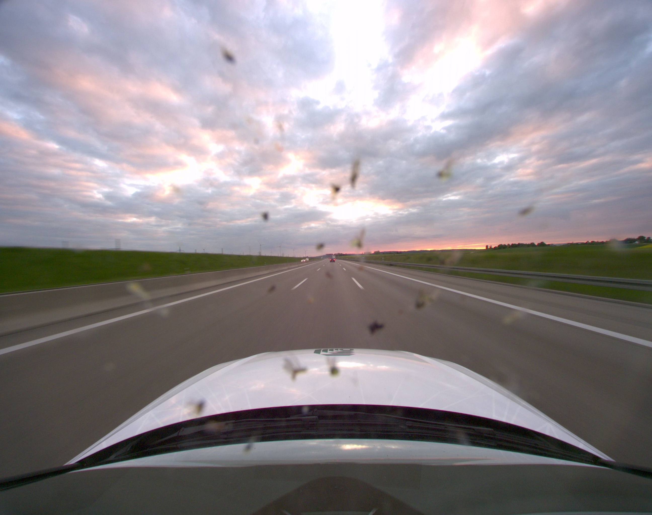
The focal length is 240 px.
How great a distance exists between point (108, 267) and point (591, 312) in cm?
4419

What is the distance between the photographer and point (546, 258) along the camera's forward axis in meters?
13.6

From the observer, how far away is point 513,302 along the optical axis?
760 cm

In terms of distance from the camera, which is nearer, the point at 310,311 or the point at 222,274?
the point at 310,311

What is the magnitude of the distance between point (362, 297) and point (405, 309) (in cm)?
238

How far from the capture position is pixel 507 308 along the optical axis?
6815 millimetres

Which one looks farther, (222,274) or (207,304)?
(222,274)

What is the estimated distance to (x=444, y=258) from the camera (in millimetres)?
26750

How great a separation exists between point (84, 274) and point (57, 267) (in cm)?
227

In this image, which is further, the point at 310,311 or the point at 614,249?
the point at 614,249

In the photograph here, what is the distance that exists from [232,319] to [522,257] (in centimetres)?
1741

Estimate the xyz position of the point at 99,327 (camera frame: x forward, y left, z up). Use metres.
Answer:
(5.58, 5.28, -1.62)

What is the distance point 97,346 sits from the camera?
4343mm

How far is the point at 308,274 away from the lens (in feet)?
71.3

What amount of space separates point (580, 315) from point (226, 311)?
357 inches

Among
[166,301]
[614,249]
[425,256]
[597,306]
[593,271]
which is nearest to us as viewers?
[597,306]

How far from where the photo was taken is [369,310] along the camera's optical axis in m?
6.86

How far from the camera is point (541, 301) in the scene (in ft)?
25.1

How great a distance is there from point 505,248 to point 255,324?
62.8ft

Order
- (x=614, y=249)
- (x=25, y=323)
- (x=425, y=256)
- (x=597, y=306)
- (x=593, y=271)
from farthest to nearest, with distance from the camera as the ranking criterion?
(x=425, y=256) → (x=614, y=249) → (x=593, y=271) → (x=597, y=306) → (x=25, y=323)

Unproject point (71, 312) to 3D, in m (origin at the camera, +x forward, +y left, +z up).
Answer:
(6.40, 6.80, -1.46)

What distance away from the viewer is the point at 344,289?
11.5 m

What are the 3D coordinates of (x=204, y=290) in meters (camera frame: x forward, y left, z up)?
(11.82, 6.09, -1.67)
